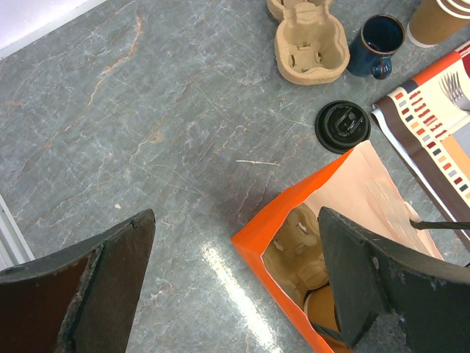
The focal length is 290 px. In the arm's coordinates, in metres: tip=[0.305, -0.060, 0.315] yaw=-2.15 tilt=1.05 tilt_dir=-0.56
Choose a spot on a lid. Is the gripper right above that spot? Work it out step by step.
Lid: at (341, 123)
Spot straight below the gripper: (244, 222)
Offset right in the picture ≈ 0.155 m
Offset up in the picture ≈ 0.155 m
Picture right, in the arm's axes = (cos(yaw), sin(yaw)) = (cos(-2.15), sin(-2.15)) = (-0.547, -0.837)
Picture up, in the arm's axes = (-sin(yaw), cos(yaw)) = (0.837, -0.547)
Move = offset right × picture right + offset up × picture up = 0.155 × (-0.547, -0.837) + 0.155 × (0.837, -0.547) = (0.045, -0.215) m
Goal = tip + move = (0.305, -0.060) + (0.045, -0.215) = (0.350, -0.275) m
Length of the move = √(0.045² + (-0.215)²) = 0.220 m
Lined up (within 0.02 m)? 0.220 ≥ 0.02, so no
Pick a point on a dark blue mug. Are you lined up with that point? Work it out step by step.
Dark blue mug: at (380, 36)
Spot straight below the gripper: (244, 222)
Offset right in the picture ≈ 0.212 m
Offset up in the picture ≈ 0.281 m
Picture right, in the arm's axes = (cos(yaw), sin(yaw)) = (cos(-2.15), sin(-2.15)) = (-0.547, -0.837)
Picture up, in the arm's axes = (-sin(yaw), cos(yaw)) = (0.837, -0.547)
Move = offset right × picture right + offset up × picture up = 0.212 × (-0.547, -0.837) + 0.281 × (0.837, -0.547) = (0.119, -0.331) m
Goal = tip + move = (0.305, -0.060) + (0.119, -0.331) = (0.424, -0.391) m
Length of the move = √(0.119² + (-0.331)²) = 0.352 m
Lined up (within 0.02 m)? 0.352 ≥ 0.02, so no
